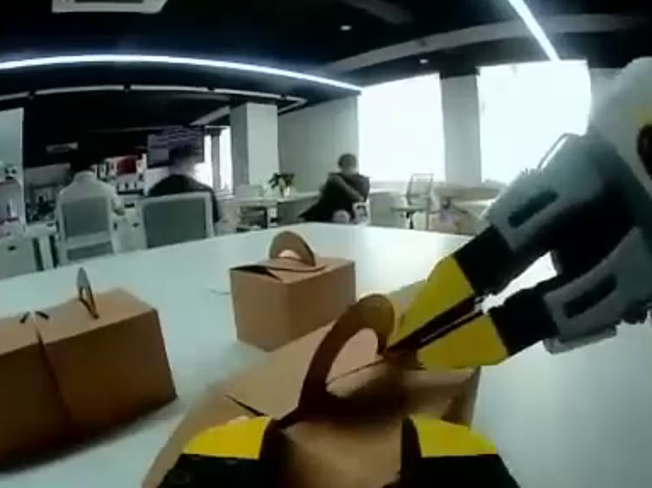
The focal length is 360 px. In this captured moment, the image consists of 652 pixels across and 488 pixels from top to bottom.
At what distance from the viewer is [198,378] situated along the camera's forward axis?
302 millimetres

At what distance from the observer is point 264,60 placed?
13.732 feet

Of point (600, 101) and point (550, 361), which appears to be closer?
point (600, 101)

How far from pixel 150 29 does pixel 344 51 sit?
2.404m

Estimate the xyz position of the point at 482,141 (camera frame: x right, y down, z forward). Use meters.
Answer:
(1.963, -1.301, 4.104)

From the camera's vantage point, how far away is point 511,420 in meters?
0.214

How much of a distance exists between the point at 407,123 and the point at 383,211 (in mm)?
1343

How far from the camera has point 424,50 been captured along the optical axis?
3.778 meters

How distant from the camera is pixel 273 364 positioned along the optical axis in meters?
0.159

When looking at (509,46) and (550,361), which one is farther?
(509,46)

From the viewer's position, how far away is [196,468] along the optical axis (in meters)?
0.076

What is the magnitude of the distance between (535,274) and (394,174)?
4664mm

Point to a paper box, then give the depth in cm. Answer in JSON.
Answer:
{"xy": [348, 458], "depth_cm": 10.0}

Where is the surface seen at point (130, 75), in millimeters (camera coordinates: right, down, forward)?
(-2573, -2242, 3853)

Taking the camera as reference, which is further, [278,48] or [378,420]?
[278,48]

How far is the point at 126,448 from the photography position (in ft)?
0.646

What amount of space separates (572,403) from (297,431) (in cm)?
23.7

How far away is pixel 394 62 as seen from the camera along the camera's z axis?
438.5cm
